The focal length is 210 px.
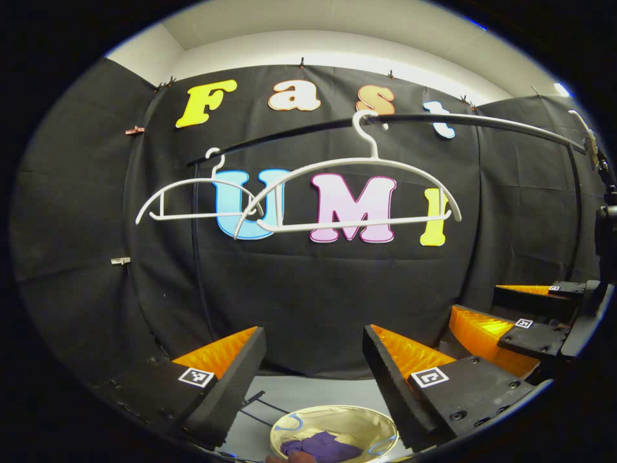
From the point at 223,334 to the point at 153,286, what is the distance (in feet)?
1.393

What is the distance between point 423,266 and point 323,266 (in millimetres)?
427

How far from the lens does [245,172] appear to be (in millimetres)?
684

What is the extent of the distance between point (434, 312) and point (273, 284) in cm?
78.7

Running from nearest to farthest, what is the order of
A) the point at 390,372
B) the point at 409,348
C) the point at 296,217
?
the point at 390,372 < the point at 409,348 < the point at 296,217

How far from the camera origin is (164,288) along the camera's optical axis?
29.42 inches

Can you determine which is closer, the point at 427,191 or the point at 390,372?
the point at 390,372

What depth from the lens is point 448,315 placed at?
82.9 cm

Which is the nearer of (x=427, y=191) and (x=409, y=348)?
(x=409, y=348)

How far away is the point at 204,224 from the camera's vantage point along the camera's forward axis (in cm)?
65.6

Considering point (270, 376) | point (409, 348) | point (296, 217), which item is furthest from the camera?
point (270, 376)

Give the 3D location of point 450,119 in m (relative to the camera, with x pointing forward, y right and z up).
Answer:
(0.186, 0.188, 0.172)

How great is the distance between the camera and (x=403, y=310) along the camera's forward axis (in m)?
0.768

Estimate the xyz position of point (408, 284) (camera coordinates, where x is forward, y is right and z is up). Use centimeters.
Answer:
(74.4, 40.8, -24.6)

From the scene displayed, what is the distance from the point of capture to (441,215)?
27.7 centimetres

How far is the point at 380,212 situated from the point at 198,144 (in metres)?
0.801

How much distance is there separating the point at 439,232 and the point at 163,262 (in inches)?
47.06

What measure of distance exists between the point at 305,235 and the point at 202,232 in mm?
365

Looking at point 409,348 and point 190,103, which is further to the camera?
point 190,103

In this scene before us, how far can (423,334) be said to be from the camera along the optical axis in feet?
2.713

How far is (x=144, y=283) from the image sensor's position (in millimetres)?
729

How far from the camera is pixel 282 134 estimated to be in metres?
0.318

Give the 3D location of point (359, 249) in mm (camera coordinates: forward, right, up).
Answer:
(692, 177, -69)
